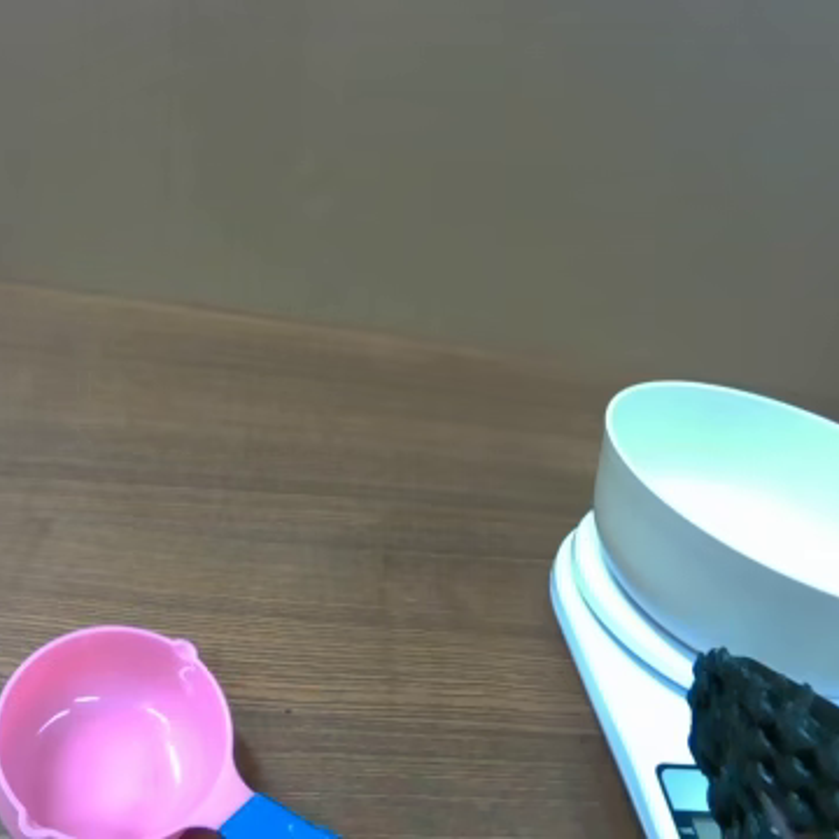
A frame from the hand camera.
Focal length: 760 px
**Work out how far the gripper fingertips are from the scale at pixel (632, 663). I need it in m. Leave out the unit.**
0.260

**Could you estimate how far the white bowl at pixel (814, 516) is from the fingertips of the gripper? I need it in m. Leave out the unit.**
0.362

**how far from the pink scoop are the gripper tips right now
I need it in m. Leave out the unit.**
0.198

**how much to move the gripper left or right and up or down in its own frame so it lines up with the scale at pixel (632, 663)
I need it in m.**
right 0.116, then down 0.159

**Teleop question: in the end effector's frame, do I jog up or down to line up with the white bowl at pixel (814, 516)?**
down

